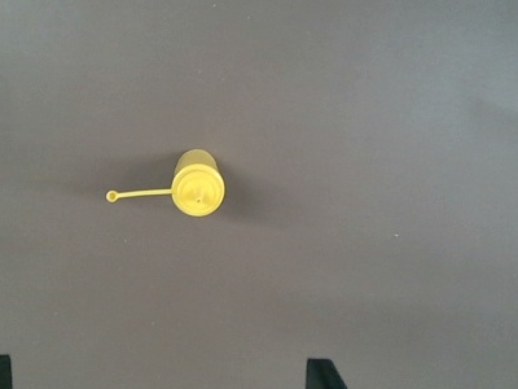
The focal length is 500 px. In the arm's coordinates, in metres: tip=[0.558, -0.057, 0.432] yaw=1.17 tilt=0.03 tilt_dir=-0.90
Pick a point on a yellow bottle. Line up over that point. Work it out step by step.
Yellow bottle: at (197, 189)
Going straight down, the gripper lands at: (186, 207)
Offset right in the image ≈ 0.011 m
Offset up in the image ≈ 0.015 m
Image right, in the arm's axes = (cos(yaw), sin(yaw)) = (cos(1.17), sin(1.17)) = (0.390, 0.921)
Image up, in the arm's axes = (-sin(yaw), cos(yaw)) = (-0.921, 0.390)
Move = offset right * image right + offset up * image up = 0.011 * (0.390, 0.921) + 0.015 * (-0.921, 0.390) = (-0.010, 0.016) m
New position = tip + move = (0.558, -0.057) + (-0.010, 0.016) = (0.548, -0.041) m
Length of the move = sqrt((-0.010)^2 + 0.016^2) = 0.019 m
Lined up to begin with (within 0.02 m)? 0.019 < 0.02, so yes
